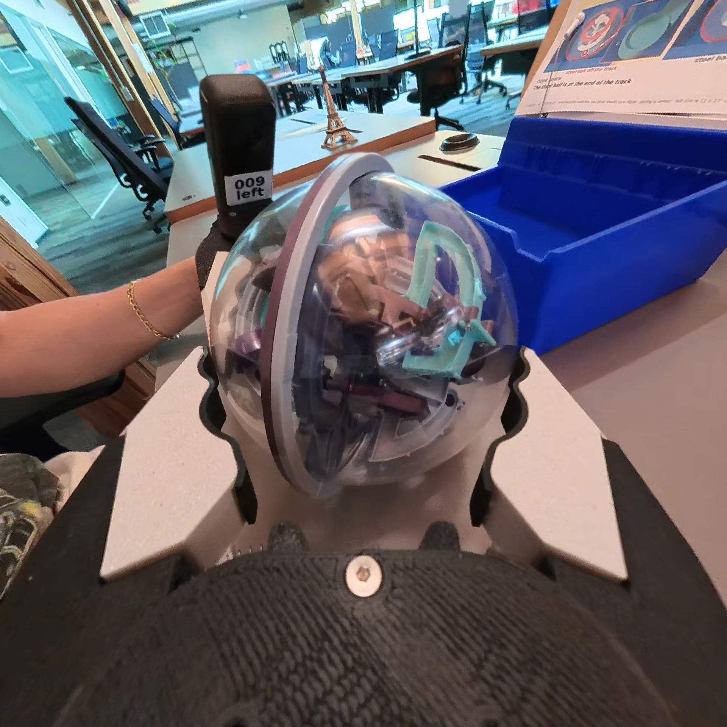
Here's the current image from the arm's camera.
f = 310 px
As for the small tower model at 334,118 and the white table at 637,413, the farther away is the small tower model.
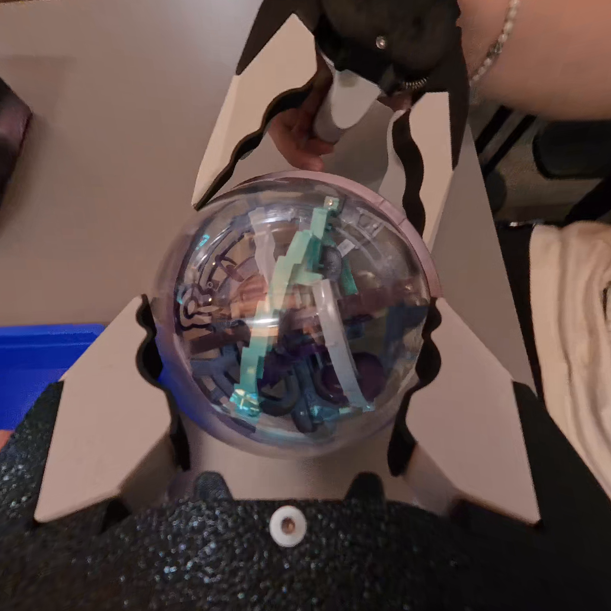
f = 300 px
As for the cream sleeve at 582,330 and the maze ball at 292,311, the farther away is the cream sleeve.
